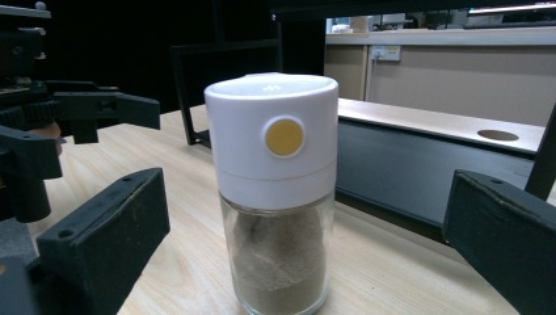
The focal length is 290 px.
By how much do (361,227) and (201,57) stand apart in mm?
322

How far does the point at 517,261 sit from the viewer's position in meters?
0.069

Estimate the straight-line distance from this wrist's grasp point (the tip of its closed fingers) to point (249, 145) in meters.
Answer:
0.024

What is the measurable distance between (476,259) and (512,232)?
0.016 m

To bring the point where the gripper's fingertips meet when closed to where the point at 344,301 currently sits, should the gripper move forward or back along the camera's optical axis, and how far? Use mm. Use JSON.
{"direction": "forward", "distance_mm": 71}

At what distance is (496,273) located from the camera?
76mm

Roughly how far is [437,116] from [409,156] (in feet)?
0.781

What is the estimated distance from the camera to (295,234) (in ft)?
0.454

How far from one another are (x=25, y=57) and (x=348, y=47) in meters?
1.787

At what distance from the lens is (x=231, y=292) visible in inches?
7.50

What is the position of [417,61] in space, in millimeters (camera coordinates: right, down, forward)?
(754, -519, 1528)

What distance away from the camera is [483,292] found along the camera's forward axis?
0.613ft

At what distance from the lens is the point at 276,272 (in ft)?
0.488

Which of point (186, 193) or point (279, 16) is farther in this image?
point (279, 16)

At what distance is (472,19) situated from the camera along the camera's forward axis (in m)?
1.643

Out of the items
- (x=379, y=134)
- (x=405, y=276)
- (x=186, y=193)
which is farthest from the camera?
(x=379, y=134)

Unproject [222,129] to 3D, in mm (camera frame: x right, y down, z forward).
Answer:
(-23, -12, 120)

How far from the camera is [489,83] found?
1.355 meters

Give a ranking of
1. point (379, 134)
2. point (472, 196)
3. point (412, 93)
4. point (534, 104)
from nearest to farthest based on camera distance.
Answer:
point (472, 196) < point (379, 134) < point (534, 104) < point (412, 93)

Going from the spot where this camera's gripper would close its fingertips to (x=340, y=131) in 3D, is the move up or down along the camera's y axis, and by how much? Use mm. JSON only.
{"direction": "up", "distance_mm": 45}

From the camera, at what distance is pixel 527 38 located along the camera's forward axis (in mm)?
1203

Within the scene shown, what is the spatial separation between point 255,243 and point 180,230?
0.440 feet

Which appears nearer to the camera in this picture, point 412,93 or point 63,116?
point 63,116

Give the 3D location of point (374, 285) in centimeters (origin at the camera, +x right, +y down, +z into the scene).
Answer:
(6.6, 8.7, 19.4)

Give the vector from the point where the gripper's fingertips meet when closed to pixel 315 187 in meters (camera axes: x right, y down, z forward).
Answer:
(0.008, 0.007, 0.017)

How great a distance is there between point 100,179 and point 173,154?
0.320ft
